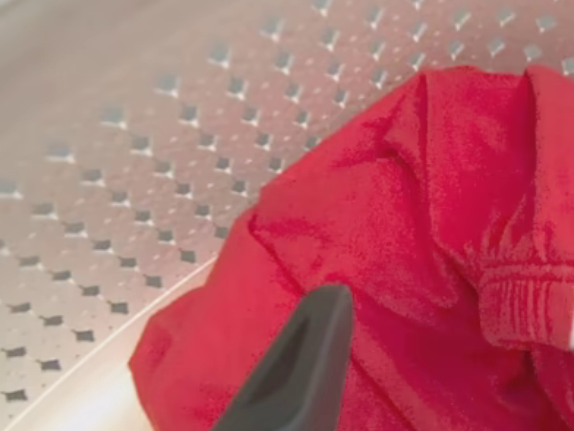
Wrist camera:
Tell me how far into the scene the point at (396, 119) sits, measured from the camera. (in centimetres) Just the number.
19.5
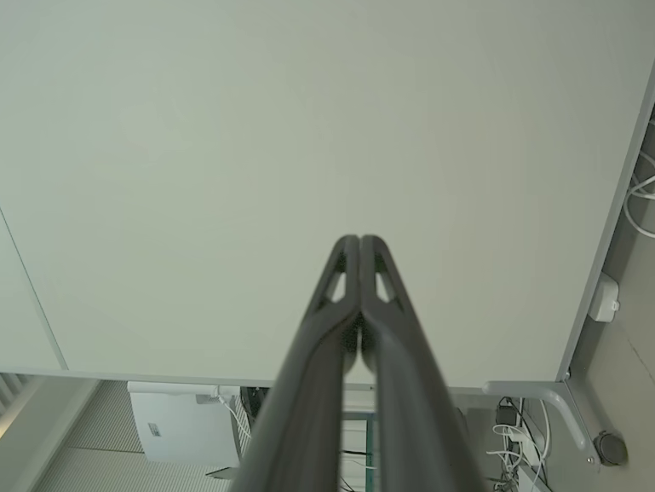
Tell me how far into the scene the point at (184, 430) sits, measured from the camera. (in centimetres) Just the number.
115.4
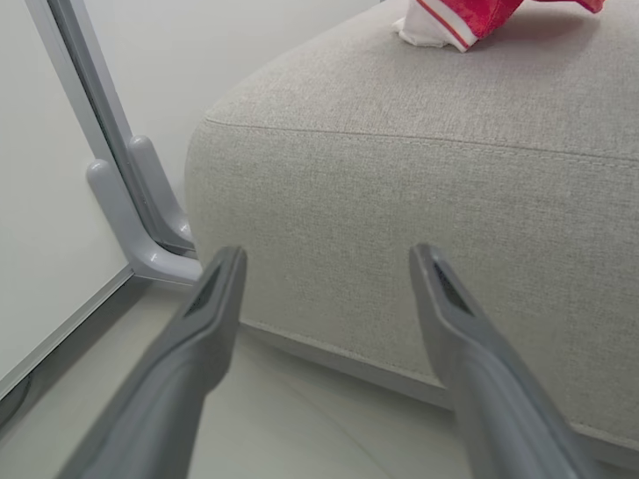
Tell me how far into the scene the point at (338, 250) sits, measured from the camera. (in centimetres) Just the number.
34.6
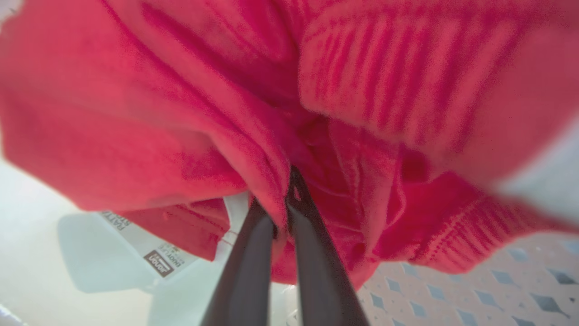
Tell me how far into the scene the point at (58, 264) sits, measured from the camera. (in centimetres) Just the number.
11.7
